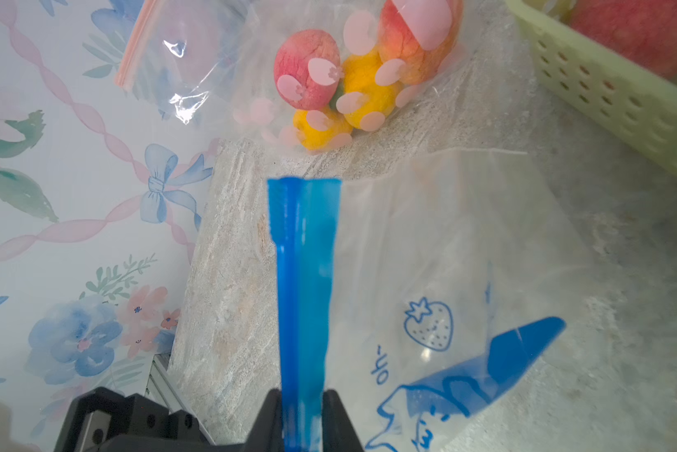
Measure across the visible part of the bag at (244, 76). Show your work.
Real size ≈ 29.6 cm
Edge pixels: (116, 76), (449, 76)
Size in the image = 449 - 116 = 333 px
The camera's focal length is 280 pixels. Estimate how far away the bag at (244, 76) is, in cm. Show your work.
Distance = focal length × real size / size in the image = 280 × 29.6 / 333 = 24.9 cm
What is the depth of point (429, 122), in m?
0.266
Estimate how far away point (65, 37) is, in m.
0.423
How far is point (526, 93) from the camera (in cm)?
21.7
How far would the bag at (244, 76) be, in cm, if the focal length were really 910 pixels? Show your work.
Distance = focal length × real size / size in the image = 910 × 29.6 / 333 = 80.9 cm
